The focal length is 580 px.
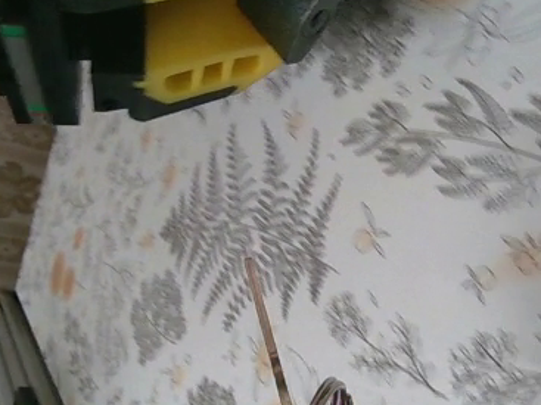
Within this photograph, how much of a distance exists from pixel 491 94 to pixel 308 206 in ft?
0.286

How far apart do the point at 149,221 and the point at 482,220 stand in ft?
0.799

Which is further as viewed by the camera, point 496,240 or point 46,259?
point 46,259

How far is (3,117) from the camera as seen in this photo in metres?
0.665

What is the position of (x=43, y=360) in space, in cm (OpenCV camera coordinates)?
(-20.1, 14.0, 50.9)

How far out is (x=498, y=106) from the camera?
0.167 meters

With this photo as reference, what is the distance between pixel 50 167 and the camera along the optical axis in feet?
2.019

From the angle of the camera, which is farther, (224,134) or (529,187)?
(224,134)

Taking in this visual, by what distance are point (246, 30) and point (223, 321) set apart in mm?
139

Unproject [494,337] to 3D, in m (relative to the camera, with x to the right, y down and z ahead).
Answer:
(0.061, 0.037, 0.152)

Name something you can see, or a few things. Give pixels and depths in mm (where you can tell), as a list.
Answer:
- key ring (325, 399)
- padlock (295, 8): 168 mm

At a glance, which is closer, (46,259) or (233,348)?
(233,348)

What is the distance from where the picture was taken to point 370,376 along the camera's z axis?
0.186 meters

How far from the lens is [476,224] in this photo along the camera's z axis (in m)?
0.165

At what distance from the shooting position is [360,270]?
0.200 metres

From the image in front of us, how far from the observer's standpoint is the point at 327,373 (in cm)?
20.2

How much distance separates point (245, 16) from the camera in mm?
184

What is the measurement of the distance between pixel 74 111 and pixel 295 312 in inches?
4.32
